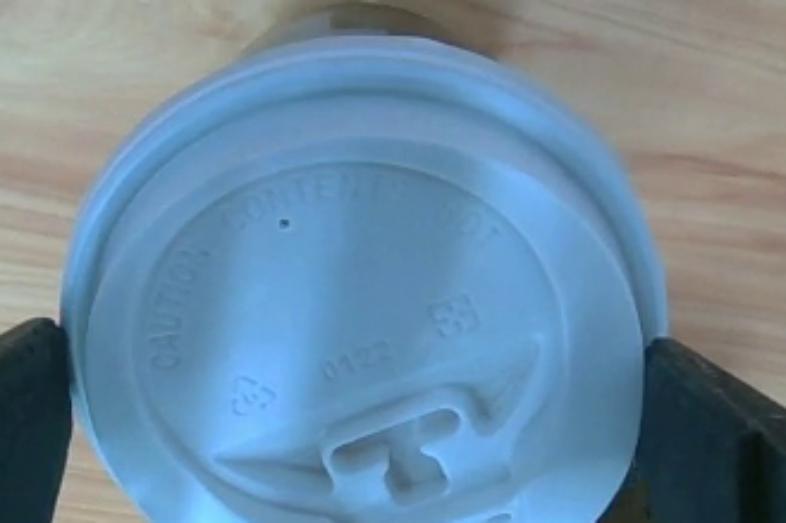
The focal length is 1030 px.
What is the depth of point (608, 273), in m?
0.136
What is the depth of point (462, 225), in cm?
13.2
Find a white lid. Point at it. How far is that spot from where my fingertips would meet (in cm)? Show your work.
Where the fingertips would meet: pixel (349, 348), depth ≈ 14.9 cm
White lid: pixel (369, 306), depth ≈ 13.6 cm
Ahead = object depth − fingertip depth = 13.6 − 14.9 = -1.3 cm
Right of the fingertips ≈ 0.3 cm
Down from the fingertips ≈ -0.7 cm
Distance = √(ahead² + right² + down²) = √((-1.3)² + 0.3² + (-0.7)²) = 1.5 cm
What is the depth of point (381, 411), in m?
0.141
